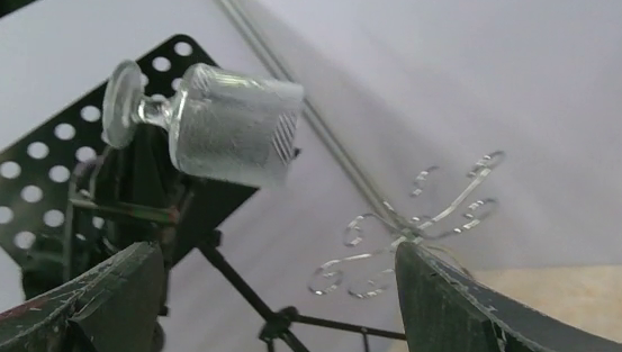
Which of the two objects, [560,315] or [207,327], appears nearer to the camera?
[560,315]

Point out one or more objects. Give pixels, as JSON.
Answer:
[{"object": "chrome wire wine glass rack", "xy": [409, 226]}]

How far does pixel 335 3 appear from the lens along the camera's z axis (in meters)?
0.851

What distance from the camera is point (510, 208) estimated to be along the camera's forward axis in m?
0.861

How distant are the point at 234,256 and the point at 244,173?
64.3 cm

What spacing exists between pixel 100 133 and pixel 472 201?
648 millimetres

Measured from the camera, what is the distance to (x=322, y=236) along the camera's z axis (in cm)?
101.3

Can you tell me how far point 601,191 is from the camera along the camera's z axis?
0.722m

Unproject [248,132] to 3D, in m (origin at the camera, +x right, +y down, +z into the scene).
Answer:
(-0.038, -0.026, 0.287)

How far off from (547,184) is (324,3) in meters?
0.481

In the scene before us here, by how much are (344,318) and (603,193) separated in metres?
0.526

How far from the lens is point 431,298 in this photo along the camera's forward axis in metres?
0.115

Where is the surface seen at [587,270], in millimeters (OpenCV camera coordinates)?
(450, 154, 806)

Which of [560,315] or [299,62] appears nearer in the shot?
[560,315]

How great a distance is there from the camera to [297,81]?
1.053m

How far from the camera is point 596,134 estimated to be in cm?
67.7

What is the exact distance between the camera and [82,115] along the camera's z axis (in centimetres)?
64.8

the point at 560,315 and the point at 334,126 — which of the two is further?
the point at 334,126
